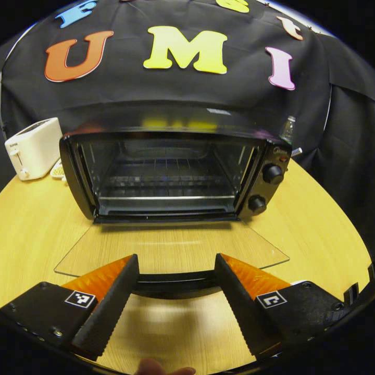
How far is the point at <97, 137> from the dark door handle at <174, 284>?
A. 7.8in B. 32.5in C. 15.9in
A.
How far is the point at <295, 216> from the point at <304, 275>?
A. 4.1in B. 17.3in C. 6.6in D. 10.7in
C.
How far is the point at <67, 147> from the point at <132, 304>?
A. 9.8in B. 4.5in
A.
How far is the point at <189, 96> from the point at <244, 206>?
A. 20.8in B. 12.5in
A.
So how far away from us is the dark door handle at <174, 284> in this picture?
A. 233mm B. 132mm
B.
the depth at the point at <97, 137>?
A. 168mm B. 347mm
A.
